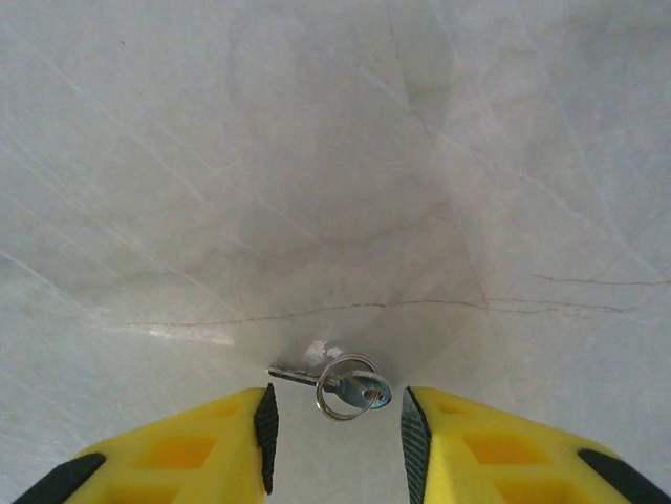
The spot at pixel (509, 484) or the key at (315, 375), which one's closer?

the spot at pixel (509, 484)

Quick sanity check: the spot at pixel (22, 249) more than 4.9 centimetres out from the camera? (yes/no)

yes

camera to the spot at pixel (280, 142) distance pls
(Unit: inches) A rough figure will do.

3 inches

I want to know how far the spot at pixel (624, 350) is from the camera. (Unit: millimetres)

93 millimetres

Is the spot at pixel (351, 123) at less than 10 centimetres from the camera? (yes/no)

yes

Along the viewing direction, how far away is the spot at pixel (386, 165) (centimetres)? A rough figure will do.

8 centimetres

